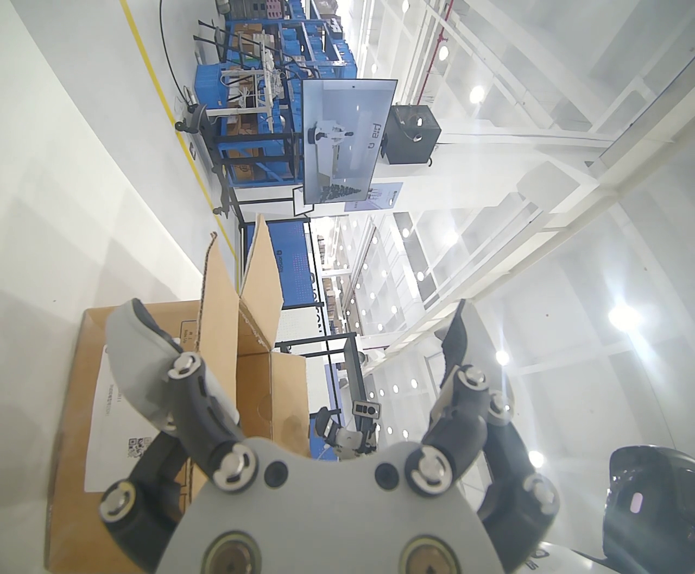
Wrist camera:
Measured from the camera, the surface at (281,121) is 2.97 m away.
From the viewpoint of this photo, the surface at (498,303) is 4.69 m away.
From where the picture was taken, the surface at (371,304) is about 6.55 m away.
